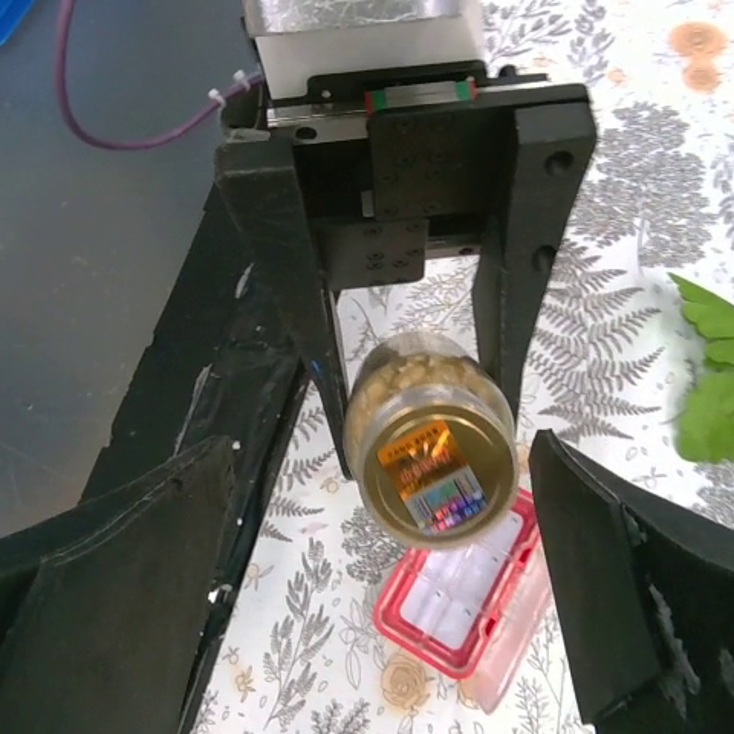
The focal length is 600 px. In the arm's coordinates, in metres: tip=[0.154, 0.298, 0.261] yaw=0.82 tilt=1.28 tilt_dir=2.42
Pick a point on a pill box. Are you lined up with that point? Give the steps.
Pill box: pixel (464, 607)
Where the gripper would land if lowered straight down: (381, 450)
Gap right in the image ≈ 0.023 m
Gap up in the image ≈ -0.029 m
Image right, in the arm's axes = (cos(yaw), sin(yaw)) = (cos(0.82), sin(0.82)) = (0.682, 0.731)
Image up, in the arm's axes = (-sin(yaw), cos(yaw)) = (-0.731, 0.682)
Move = gap right × image right + gap up × image up = 0.023 × (0.682, 0.731) + (-0.029) × (-0.731, 0.682) = (0.037, -0.003) m
Goal = tip + move = (0.154, 0.298) + (0.037, -0.003) = (0.191, 0.295) m
Length of the move = √(0.037² + (-0.003)²) = 0.037 m
Lined up (within 0.02 m)? 0.037 ≥ 0.02, so no
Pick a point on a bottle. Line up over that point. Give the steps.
Bottle: pixel (428, 436)
Where the gripper would land if lowered straight down: (381, 450)
Gap right in the image ≈ 0.011 m
Gap up in the image ≈ 0.001 m
Image right, in the arm's axes = (cos(yaw), sin(yaw)) = (cos(0.82), sin(0.82)) = (0.682, 0.731)
Image up, in the arm's axes = (-sin(yaw), cos(yaw)) = (-0.731, 0.682)
Move = gap right × image right + gap up × image up = 0.011 × (0.682, 0.731) + 0.001 × (-0.731, 0.682) = (0.007, 0.009) m
Goal = tip + move = (0.154, 0.298) + (0.007, 0.009) = (0.161, 0.307) m
Length of the move = √(0.007² + 0.009²) = 0.011 m
Lined up before the move (within 0.02 m)? 0.011 < 0.02, so yes
